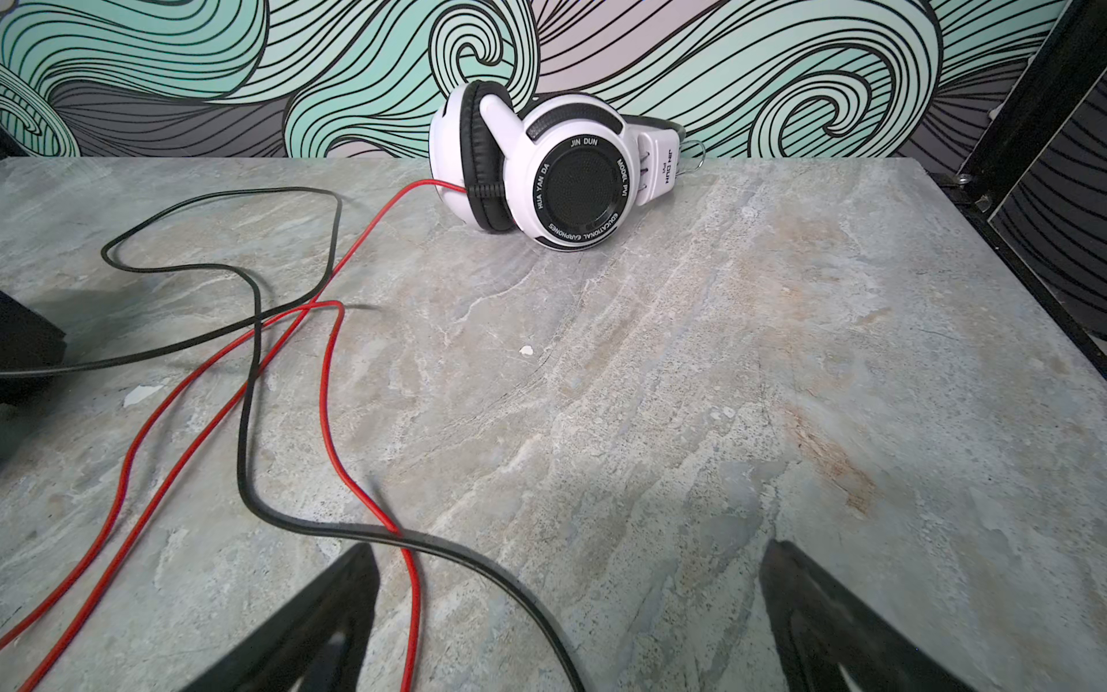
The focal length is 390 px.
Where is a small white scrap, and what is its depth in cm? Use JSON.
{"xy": [140, 392], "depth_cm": 24.9}
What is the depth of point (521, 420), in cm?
21.5
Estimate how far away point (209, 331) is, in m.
0.281
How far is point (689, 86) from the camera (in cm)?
36.9
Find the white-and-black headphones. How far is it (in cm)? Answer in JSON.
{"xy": [555, 171], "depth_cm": 24.7}
